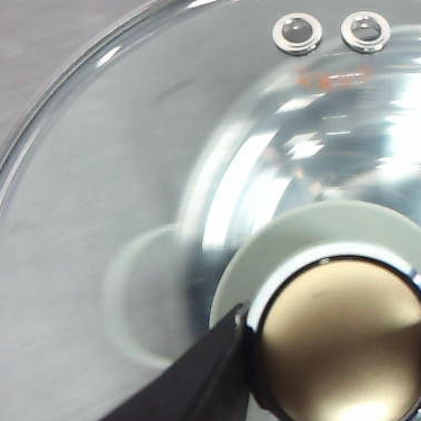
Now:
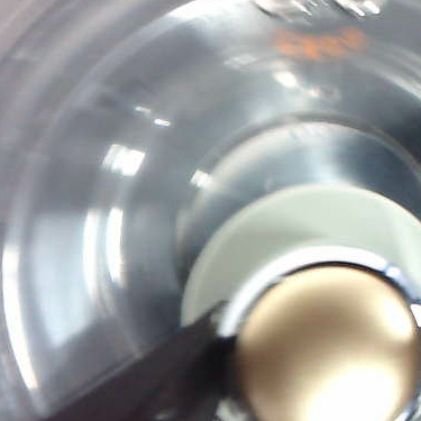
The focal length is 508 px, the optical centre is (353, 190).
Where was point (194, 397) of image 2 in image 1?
on the gripper
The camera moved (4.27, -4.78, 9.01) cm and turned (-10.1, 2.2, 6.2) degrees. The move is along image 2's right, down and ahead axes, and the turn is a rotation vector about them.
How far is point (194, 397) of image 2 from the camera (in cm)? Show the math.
Match in image 1: it moves with the camera, so can't triangulate
Depth by eye: about 9.6 cm
